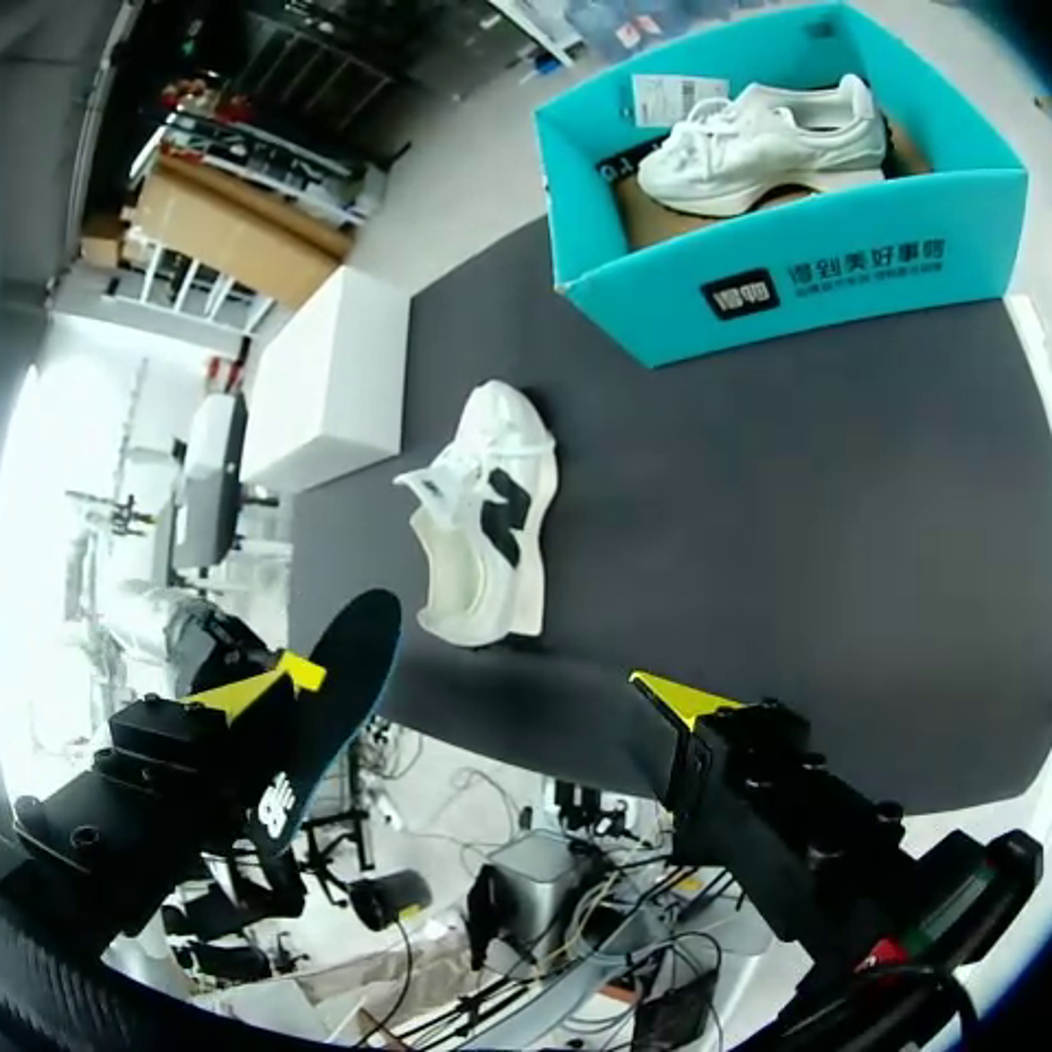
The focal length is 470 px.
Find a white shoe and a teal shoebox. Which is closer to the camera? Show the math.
White shoe: pixel (487, 492), depth ≈ 45.3 cm
Teal shoebox: pixel (750, 275), depth ≈ 25.1 cm
Comparison: 25.1 < 45.3
Closer to the camera: teal shoebox
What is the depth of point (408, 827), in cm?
166.5
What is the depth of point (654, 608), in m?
0.39
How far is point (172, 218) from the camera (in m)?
2.40
